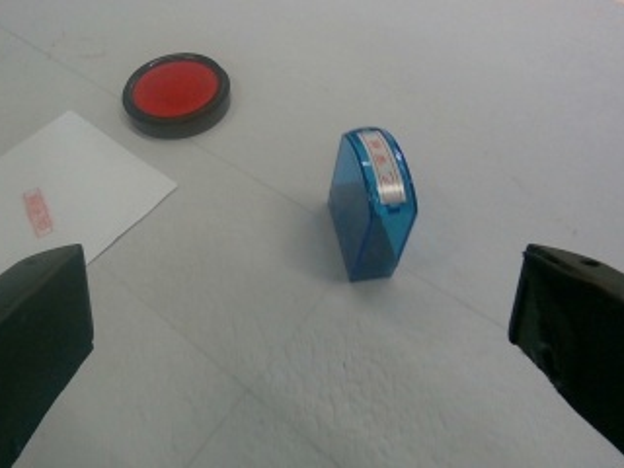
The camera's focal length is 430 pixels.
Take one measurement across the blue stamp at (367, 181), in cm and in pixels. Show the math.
True size ~ 6.9 cm
Edge pixels: (354, 129), (391, 275)
Size in pixels = sqrt((391 - 354)**2 + (275 - 129)**2) = 151 px
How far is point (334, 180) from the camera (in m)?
0.212
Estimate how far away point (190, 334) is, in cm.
19.5
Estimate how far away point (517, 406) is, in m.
0.172
